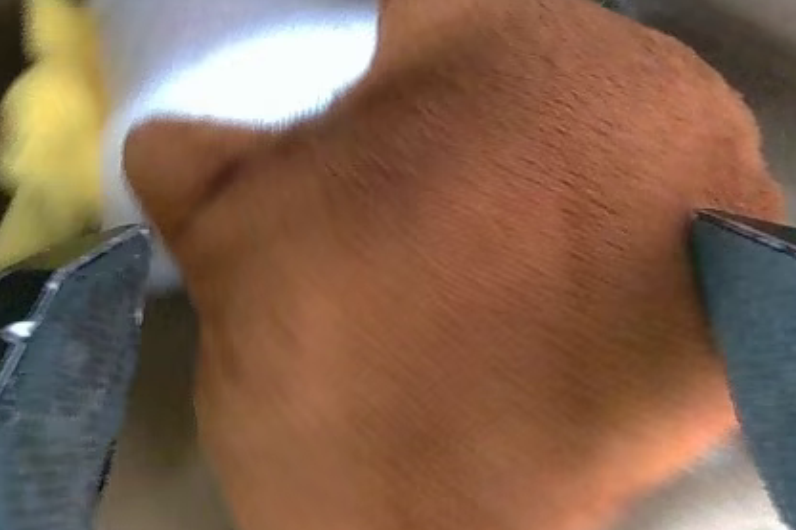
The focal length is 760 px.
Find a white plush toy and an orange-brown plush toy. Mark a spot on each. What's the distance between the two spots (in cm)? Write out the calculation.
White plush toy: at (232, 37), depth ≈ 14.4 cm
Orange-brown plush toy: at (483, 331), depth ≈ 10.1 cm
Gap in the image plane ≈ 6.1 cm
Depth gap = 14.4 − 10.1 = 4.3 cm
Straight-line distance = √(gap in the image plane² + depth gap²) = √(6.1² + 4.3²) = 7.5 cm
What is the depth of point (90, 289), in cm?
8.4
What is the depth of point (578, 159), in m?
0.102
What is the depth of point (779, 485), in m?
0.083
